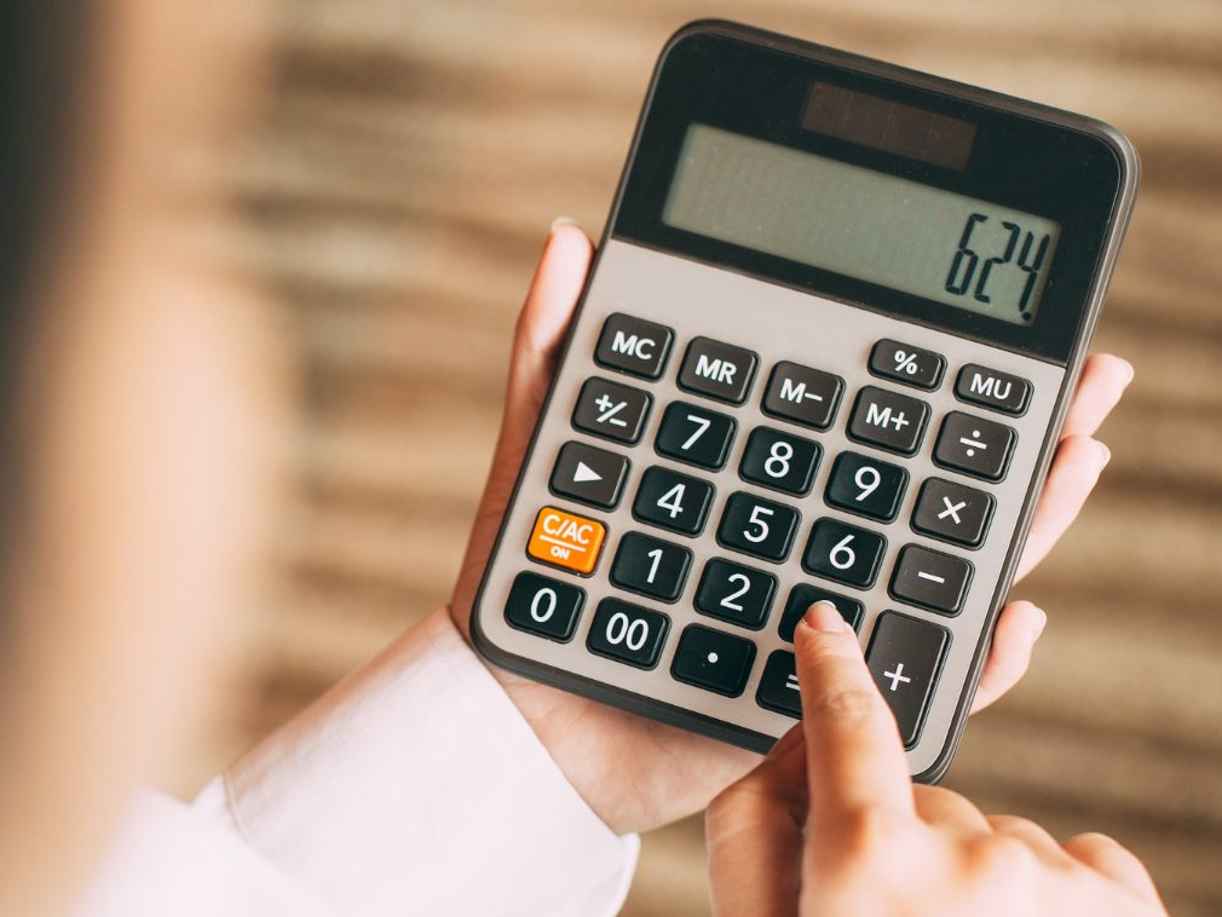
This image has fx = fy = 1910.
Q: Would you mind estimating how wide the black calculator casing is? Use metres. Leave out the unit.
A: 0.109
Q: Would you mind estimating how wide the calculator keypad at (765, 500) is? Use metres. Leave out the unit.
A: 0.097
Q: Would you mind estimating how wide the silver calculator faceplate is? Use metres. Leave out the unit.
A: 0.098
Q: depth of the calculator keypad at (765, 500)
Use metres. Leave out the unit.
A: 0.415
